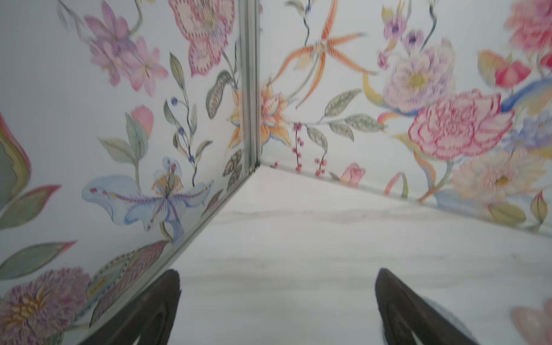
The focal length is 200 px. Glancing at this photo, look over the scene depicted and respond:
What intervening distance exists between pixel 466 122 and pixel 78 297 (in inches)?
26.72

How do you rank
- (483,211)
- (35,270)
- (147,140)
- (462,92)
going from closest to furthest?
(35,270)
(147,140)
(462,92)
(483,211)

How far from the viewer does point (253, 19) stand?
432 mm

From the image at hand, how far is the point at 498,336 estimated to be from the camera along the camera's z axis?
0.795ft

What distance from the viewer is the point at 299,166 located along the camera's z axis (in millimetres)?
568

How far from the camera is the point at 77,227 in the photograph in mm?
246

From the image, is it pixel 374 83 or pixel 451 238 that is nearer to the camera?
pixel 451 238

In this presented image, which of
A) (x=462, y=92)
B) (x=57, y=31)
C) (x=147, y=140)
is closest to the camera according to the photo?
(x=57, y=31)

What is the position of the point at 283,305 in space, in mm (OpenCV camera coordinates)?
(10, 160, 266)

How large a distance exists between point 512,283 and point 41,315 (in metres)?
0.613

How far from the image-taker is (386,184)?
0.497 meters

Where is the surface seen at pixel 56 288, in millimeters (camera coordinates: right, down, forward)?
(-252, 125, 239)

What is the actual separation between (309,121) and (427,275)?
36.0 cm

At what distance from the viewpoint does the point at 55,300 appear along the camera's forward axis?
0.241 m

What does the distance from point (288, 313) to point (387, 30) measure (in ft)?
1.550

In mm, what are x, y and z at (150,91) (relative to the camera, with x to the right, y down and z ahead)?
(-179, -108, 288)

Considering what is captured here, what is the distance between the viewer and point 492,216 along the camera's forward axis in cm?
43.8

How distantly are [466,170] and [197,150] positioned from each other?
0.559 m

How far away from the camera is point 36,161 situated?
0.200m

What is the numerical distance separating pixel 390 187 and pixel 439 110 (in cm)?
18.4

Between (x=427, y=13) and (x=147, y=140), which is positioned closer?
(x=147, y=140)

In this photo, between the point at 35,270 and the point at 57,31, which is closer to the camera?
the point at 57,31

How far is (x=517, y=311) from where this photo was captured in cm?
26.7
